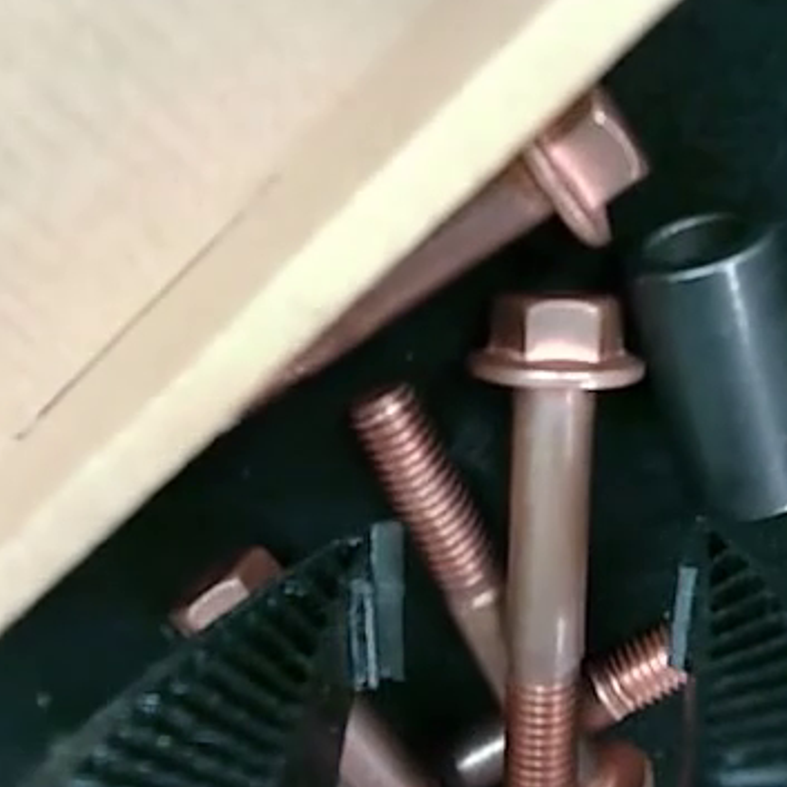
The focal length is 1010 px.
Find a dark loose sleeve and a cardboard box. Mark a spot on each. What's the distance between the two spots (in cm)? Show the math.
Dark loose sleeve: at (734, 366), depth ~ 11.9 cm
Cardboard box: at (123, 190), depth ~ 11.6 cm
Difference across the image ~ 7.3 cm
Depth difference = 11.9 - 11.6 = 0.3 cm
Straight-line distance = sqrt(difference across the image**2 + depth difference**2) = sqrt(7.3**2 + 0.3**2) = 7.3 cm
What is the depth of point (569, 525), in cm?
12.6
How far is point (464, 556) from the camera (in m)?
0.134
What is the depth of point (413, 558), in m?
0.141
